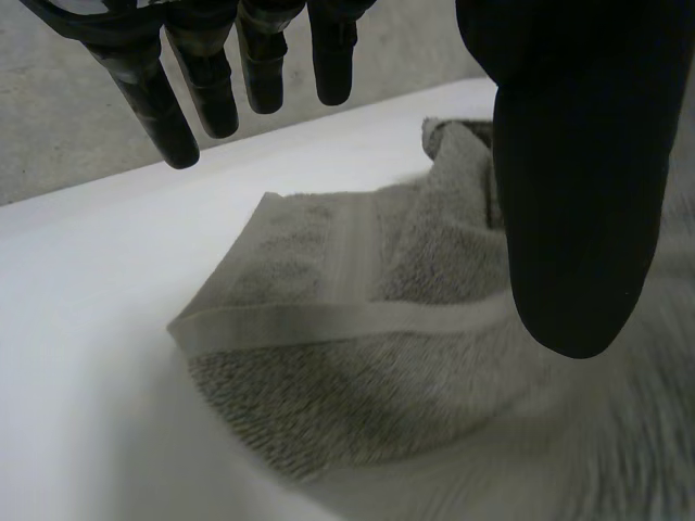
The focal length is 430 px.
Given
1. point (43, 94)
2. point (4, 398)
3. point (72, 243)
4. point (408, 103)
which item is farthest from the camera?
point (408, 103)

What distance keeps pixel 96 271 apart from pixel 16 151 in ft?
1.017

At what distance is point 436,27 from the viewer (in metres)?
0.850

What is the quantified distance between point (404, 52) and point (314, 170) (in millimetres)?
497

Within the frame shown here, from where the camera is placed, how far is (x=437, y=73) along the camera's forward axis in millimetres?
890

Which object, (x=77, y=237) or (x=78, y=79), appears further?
(x=78, y=79)

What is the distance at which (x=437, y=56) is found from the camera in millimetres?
875

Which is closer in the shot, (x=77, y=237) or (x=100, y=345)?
(x=100, y=345)

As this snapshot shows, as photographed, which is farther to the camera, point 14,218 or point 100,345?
point 14,218

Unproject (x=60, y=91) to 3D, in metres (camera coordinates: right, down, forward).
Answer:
(-0.356, -0.213, 0.522)

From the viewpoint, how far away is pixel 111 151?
575 mm

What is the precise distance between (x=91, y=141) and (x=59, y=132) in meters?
0.036

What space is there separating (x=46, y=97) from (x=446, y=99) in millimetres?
621

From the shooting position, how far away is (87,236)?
1.305 ft

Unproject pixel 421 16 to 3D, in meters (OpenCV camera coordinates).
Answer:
(0.142, -0.480, 0.820)

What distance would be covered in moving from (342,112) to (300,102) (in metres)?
0.087

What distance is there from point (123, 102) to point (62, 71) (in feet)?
0.235

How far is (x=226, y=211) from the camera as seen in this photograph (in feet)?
1.314

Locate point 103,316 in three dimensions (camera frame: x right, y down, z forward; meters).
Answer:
(-0.161, 0.034, 0.278)

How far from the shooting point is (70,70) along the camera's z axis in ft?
1.706

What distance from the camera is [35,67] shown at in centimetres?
50.0

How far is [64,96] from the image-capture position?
0.525 meters

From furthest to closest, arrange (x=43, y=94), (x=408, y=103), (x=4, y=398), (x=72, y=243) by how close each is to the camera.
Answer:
(x=408, y=103), (x=43, y=94), (x=72, y=243), (x=4, y=398)
